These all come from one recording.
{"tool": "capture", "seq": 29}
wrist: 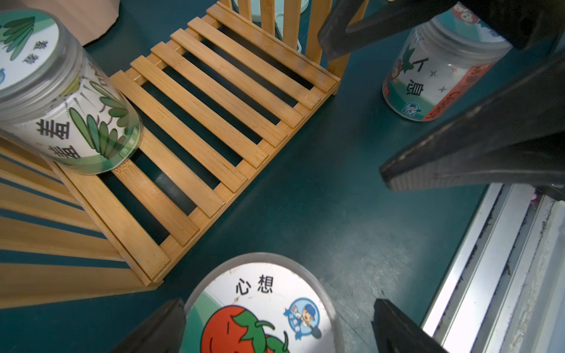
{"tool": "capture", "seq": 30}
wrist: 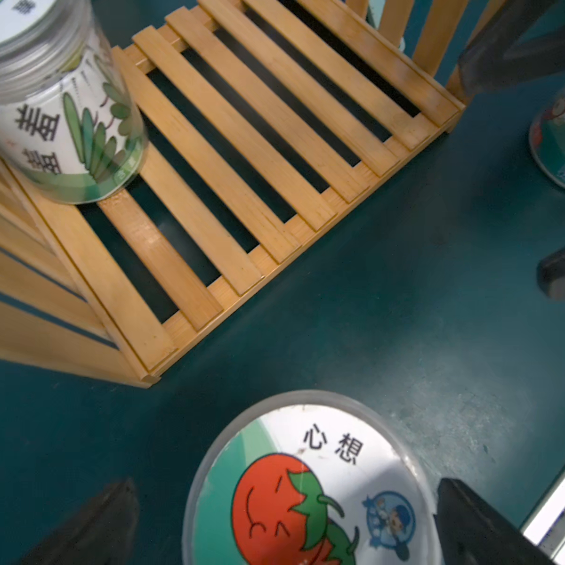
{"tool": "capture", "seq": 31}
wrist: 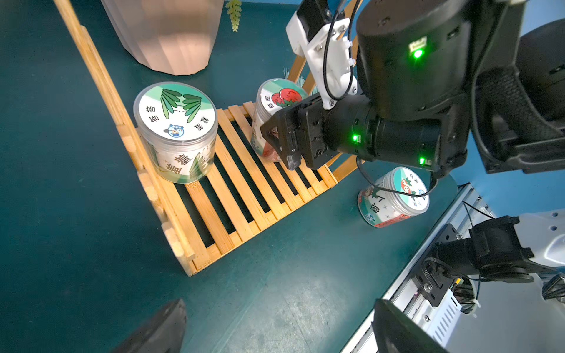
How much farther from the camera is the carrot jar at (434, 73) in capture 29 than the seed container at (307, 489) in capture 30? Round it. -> 9 cm
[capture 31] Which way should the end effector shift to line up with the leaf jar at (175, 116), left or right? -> Left
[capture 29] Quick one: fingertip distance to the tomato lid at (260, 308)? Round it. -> Roughly 1 cm
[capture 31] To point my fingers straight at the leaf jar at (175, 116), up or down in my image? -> Up
